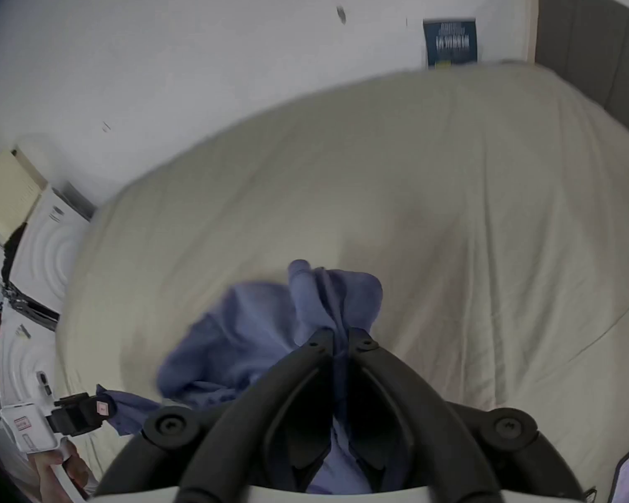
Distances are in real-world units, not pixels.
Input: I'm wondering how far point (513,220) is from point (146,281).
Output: 65.7 centimetres
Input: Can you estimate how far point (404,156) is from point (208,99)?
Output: 66.1 centimetres
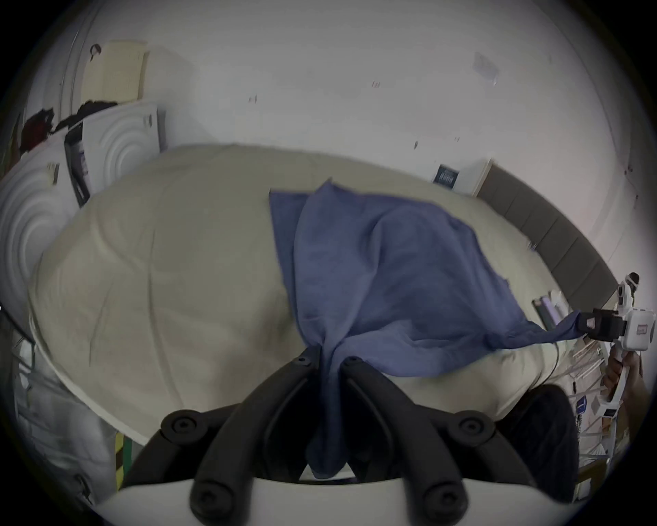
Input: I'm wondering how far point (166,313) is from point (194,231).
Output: 14.5 centimetres
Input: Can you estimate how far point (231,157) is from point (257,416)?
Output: 65.4 centimetres
